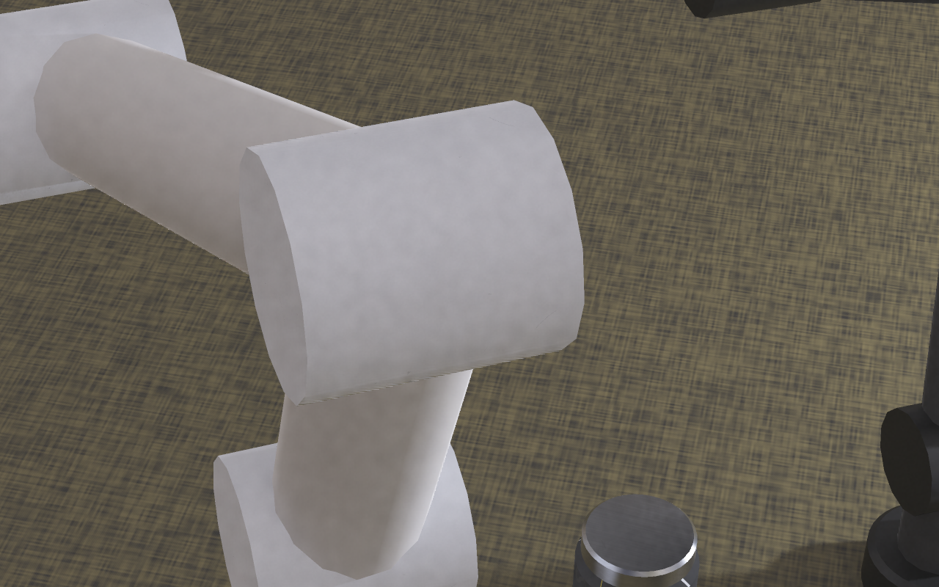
Estimate how far point (515, 49) lies from point (303, 473) in the physical scene.
Answer: 34.6 inches
From where this photo was taken, how far away is point (902, 544)?
Answer: 48.7 inches
Could you estimate how far point (153, 208) is from the camera?
Answer: 37.0 inches
Estimate the camera's range to point (34, 17).
Answer: 42.6 inches
How much is the distance from point (34, 17) to point (902, 544)?
Answer: 23.0 inches
